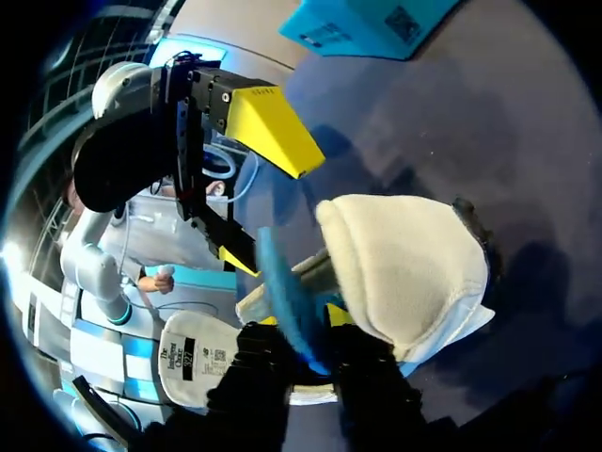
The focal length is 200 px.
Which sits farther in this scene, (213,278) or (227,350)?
(213,278)

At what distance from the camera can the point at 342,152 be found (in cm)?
24.4

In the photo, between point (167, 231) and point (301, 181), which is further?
point (167, 231)

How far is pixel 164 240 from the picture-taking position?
69.0 cm

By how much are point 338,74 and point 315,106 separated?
0.083 m

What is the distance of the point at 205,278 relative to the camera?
7.267 feet

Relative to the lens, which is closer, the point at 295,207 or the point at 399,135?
the point at 399,135

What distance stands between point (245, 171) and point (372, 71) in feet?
2.024

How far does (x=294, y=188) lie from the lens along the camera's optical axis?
338 mm

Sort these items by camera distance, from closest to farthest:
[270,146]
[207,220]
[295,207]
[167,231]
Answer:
[270,146] < [207,220] < [295,207] < [167,231]

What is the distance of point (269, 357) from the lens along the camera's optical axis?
6.6 centimetres

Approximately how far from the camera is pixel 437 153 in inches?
5.33

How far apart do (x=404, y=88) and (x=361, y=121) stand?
0.074m

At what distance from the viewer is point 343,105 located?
26.0 cm

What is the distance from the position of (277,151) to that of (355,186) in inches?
6.53

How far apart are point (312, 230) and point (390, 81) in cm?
22.9

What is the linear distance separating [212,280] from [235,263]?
8.336 ft

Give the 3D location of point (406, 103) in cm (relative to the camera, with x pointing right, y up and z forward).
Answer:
(10.0, 13.9, 16.4)

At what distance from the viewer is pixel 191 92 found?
6.6 centimetres

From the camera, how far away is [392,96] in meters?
0.181

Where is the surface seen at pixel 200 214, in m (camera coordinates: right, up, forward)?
(-0.092, 0.014, 0.142)

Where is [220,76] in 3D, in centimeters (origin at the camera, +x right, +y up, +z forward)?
(-3.8, 6.4, 5.6)

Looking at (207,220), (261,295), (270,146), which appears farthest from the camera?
(207,220)
